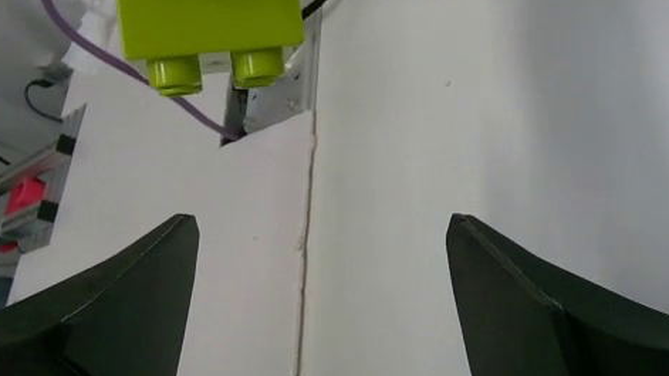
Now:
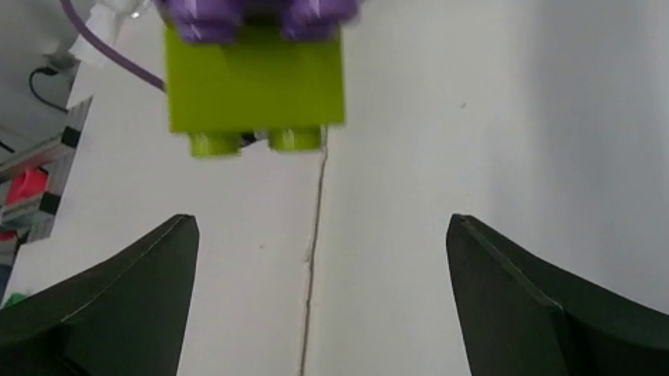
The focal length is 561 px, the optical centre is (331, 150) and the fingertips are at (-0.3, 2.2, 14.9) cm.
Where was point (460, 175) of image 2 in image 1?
[454, 167]
